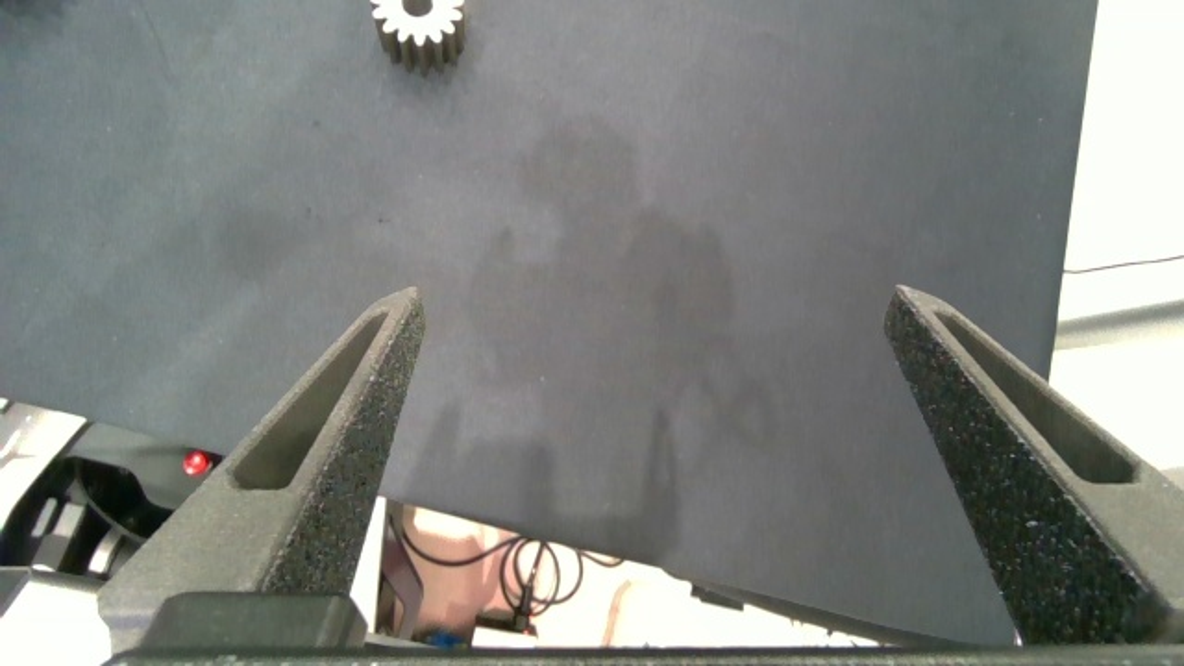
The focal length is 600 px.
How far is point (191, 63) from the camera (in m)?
0.286
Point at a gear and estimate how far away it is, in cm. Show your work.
Pixel: (417, 39)
Endpoints: (380, 37), (463, 37)
Size in pixels = 463 - 380 = 83 px
Actual size: about 3.9 cm
Depth = focal length * actual size / size in pixels = 600 * 3.9 / 83 = 28.2 cm
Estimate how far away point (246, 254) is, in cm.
27.9
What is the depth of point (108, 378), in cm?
26.3
